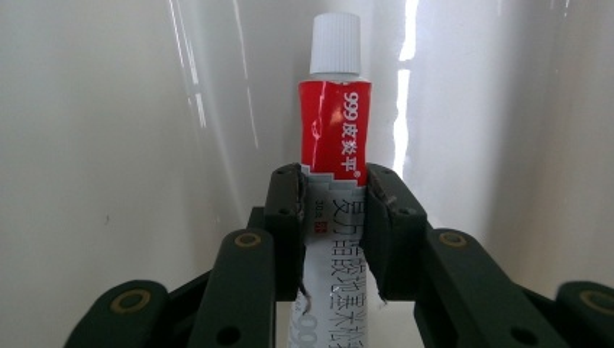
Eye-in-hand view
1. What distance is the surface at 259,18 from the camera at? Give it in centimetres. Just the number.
12.7
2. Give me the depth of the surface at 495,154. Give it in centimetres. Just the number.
13.8
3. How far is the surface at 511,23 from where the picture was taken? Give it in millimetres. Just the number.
121
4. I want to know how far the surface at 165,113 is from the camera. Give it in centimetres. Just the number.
13.5
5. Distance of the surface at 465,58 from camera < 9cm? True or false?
False
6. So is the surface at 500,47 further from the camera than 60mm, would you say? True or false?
True
